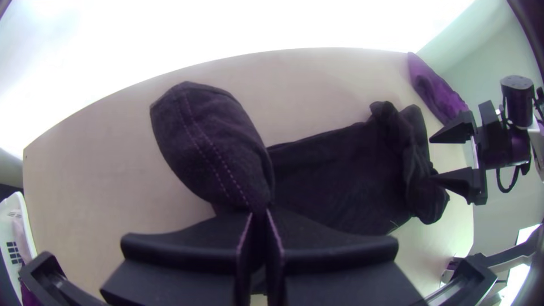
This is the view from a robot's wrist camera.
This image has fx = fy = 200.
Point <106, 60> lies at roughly 0.28 m from the camera.
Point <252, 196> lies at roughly 0.10 m from the camera.
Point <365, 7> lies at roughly 0.35 m from the camera.
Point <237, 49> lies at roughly 0.31 m from the camera.
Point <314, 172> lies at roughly 0.26 m from the camera.
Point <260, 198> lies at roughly 0.10 m from the camera.
